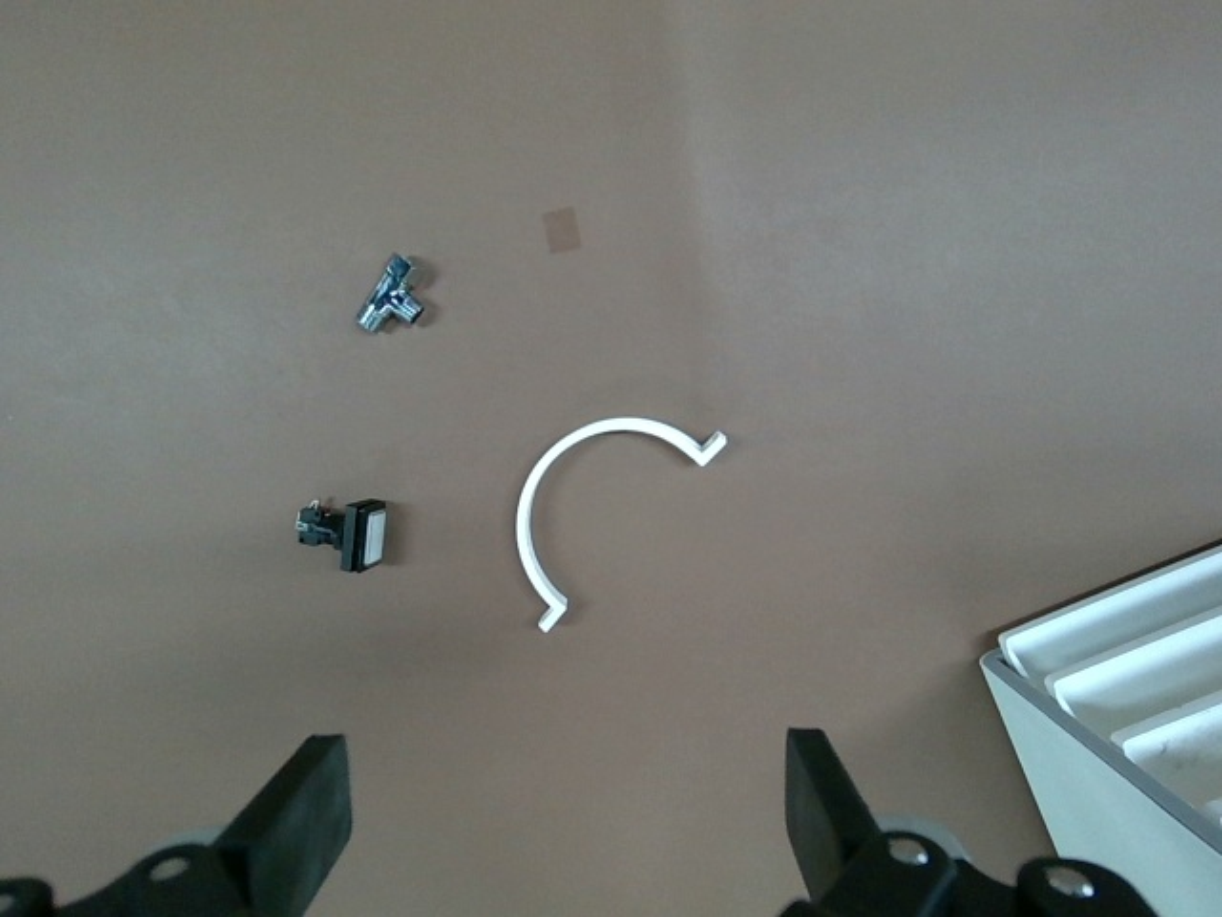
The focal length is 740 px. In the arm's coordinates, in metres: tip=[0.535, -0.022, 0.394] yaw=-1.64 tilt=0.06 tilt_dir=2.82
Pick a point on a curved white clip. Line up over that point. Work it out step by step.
Curved white clip: pixel (701, 453)
Where the gripper would land: (611, 474)
Offset right in the image ≈ 0.066 m
Offset up in the image ≈ 0.017 m
Image right, in the arm's axes = (cos(yaw), sin(yaw)) = (cos(-1.64), sin(-1.64)) = (-0.069, -0.998)
Image up, in the arm's axes = (-sin(yaw), cos(yaw)) = (0.998, -0.069)
Move = offset right × image right + offset up × image up = 0.066 × (-0.069, -0.998) + 0.017 × (0.998, -0.069) = (0.012, -0.067) m
Goal = tip + move = (0.535, -0.022) + (0.012, -0.067) = (0.547, -0.089) m
Distance to move = √(0.012² + (-0.067)²) = 0.068 m
Lined up to begin with (within 0.02 m)? 0.068 ≥ 0.02, so no
